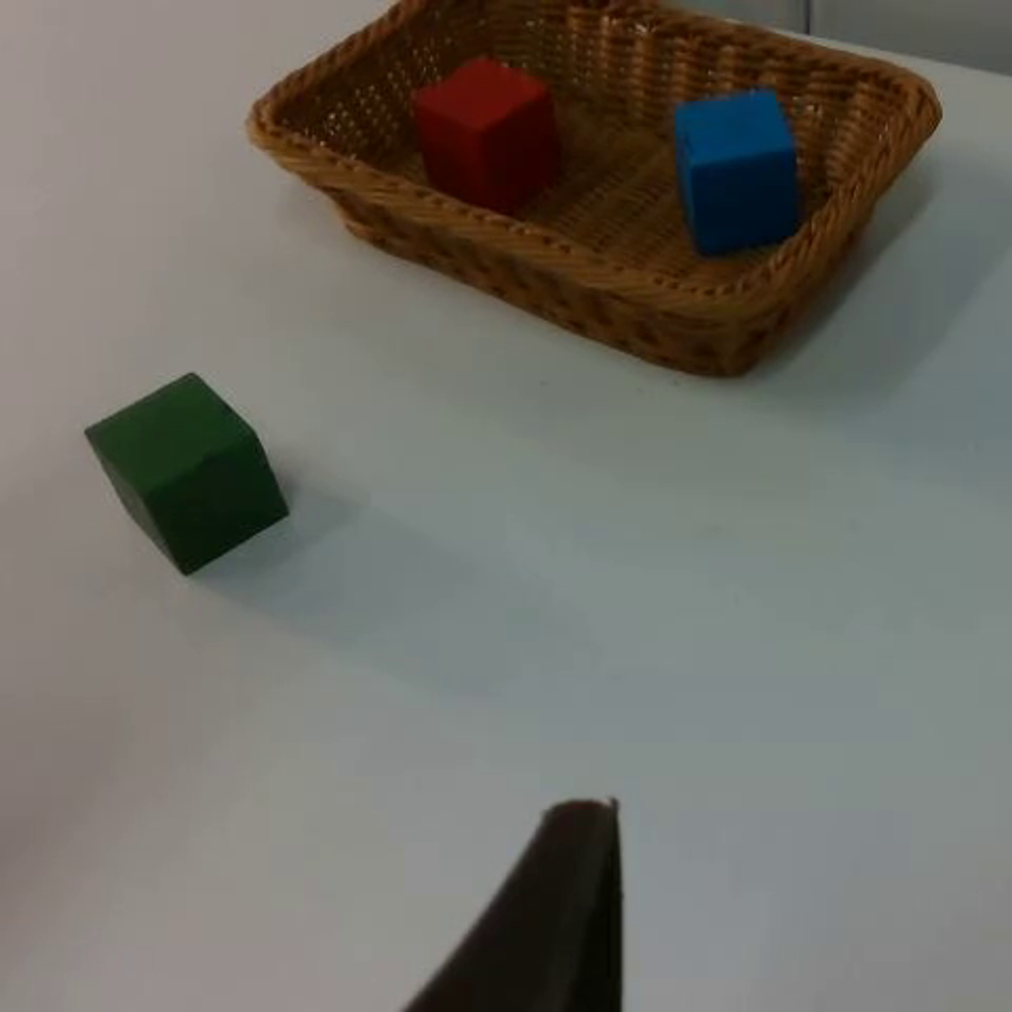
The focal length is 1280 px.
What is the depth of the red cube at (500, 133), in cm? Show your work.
Physical span ≈ 6.7 cm
Opposite edges: (423, 149), (555, 123)
Span in pixels = √((555 - 423)² + (149 - 123)²) = 135 px
Distance = focal length × physical span / span in pixels = 1280 × 6.7 / 135 = 63.5 cm
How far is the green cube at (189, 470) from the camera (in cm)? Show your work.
Physical span ≈ 6.6 cm
Opposite edges: (149, 396), (231, 546)
Span in pixels = √((231 - 149)² + (546 - 396)²) = 171 px
Distance = focal length × physical span / span in pixels = 1280 × 6.6 / 171 = 49.4 cm
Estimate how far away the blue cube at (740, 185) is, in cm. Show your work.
Physical span ≈ 6.8 cm
Opposite edges: (726, 98), (750, 245)
Span in pixels = √((750 - 726)² + (245 - 98)²) = 149 px
Distance = focal length × physical span / span in pixels = 1280 × 6.8 / 149 = 58.4 cm
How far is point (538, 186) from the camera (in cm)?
65.1
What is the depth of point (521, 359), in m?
0.590
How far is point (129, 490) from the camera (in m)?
0.491
